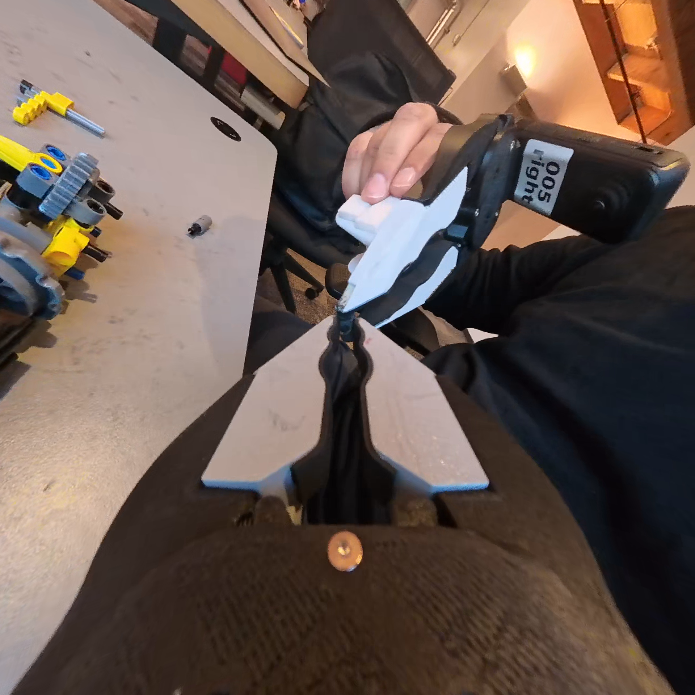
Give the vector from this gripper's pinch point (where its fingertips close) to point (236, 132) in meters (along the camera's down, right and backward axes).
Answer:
(-0.245, -0.134, -0.200)

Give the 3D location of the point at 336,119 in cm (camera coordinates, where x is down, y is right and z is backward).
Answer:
(-59.0, -2.8, -75.6)

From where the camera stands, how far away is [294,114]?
0.754m

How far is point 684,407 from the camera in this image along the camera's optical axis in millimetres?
171

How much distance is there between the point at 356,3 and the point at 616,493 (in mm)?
1313

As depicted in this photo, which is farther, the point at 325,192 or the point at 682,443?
the point at 325,192

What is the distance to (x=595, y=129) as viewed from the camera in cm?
426.2

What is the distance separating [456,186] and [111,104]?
10.80 inches

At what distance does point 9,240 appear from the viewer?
3.67 inches

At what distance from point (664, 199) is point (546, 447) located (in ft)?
0.504

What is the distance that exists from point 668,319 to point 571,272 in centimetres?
11.5

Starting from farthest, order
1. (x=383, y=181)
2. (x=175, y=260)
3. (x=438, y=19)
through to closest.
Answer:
(x=438, y=19) → (x=175, y=260) → (x=383, y=181)

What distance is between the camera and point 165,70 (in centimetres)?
32.3

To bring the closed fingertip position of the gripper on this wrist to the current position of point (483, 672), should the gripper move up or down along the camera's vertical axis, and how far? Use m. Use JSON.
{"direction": "down", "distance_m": 0.058}

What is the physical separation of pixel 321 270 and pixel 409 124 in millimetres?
1595

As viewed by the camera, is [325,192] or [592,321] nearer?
[592,321]

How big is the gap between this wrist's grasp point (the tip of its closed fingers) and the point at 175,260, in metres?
0.117

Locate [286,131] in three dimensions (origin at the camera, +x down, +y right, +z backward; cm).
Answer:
(-56.6, -15.9, -76.6)

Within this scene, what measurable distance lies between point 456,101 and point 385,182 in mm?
5706

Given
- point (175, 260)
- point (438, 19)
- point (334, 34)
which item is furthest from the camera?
point (438, 19)

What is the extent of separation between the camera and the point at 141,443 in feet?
0.384

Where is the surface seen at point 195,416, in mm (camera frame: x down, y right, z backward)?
(32, -71, -136)

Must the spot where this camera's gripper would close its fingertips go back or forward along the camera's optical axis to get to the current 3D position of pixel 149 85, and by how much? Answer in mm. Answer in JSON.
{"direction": "forward", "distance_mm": 130}

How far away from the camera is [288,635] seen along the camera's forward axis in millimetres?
41

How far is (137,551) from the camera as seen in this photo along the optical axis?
0.053 meters

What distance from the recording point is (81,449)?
105 millimetres
